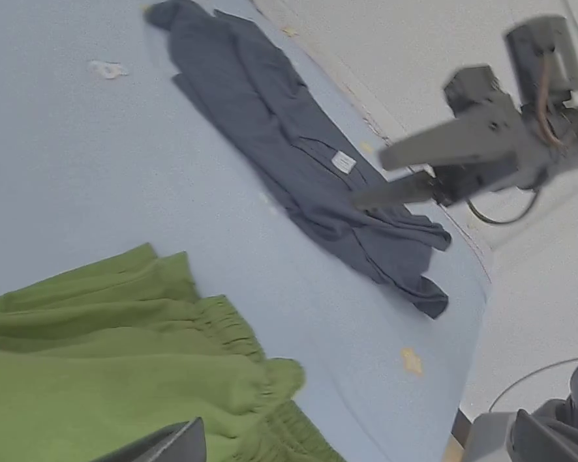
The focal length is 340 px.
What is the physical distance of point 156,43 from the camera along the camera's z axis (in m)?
0.447

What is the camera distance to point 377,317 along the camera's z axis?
0.363 meters

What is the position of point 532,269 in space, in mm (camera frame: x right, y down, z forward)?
(516, 78, 600)

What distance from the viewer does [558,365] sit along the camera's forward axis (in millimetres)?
601

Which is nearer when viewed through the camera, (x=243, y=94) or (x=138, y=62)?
(x=138, y=62)

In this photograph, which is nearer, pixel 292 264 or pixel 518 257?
pixel 292 264

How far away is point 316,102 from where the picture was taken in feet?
2.022

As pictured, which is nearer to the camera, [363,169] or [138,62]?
[138,62]

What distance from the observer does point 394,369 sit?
1.066ft

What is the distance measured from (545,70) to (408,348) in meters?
0.311

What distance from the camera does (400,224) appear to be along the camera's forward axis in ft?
1.622

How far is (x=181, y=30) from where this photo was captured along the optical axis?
0.468 metres

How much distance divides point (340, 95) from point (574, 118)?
0.604 m

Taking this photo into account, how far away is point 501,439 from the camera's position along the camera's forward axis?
0.965 feet

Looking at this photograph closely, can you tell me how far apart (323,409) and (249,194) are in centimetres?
22.9

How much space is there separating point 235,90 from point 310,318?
335 millimetres

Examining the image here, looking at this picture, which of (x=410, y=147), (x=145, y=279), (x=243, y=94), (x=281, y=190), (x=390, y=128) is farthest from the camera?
(x=390, y=128)

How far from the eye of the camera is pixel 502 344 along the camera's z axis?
0.696 m

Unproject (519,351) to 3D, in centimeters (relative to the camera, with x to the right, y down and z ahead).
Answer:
(54.4, 29.0, 65.6)

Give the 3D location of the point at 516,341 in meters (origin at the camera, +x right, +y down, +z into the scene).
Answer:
(0.532, 0.263, 0.657)

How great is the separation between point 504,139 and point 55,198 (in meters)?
0.320

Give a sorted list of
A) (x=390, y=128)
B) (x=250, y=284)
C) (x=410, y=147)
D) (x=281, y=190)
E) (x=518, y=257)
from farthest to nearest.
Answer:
(x=390, y=128) > (x=518, y=257) > (x=281, y=190) > (x=250, y=284) > (x=410, y=147)

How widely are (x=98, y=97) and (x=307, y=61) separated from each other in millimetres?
540
